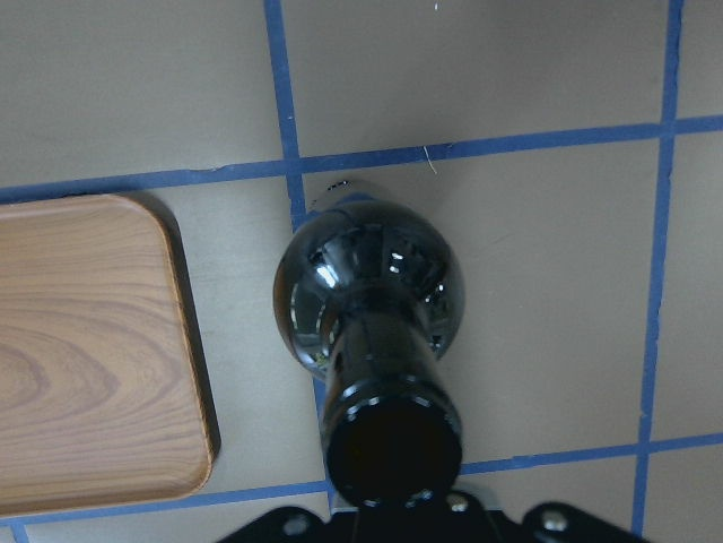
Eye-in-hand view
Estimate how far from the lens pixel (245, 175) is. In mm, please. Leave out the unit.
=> 328
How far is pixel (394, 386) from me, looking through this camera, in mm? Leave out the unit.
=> 110
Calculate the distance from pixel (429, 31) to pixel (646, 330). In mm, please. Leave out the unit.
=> 255
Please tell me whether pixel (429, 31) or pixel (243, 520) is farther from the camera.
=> pixel (243, 520)
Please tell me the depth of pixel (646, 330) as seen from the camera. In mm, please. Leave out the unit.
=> 374
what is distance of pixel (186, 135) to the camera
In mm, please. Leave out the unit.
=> 319
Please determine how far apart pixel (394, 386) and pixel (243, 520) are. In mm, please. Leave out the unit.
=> 350
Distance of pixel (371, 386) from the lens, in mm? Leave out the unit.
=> 112
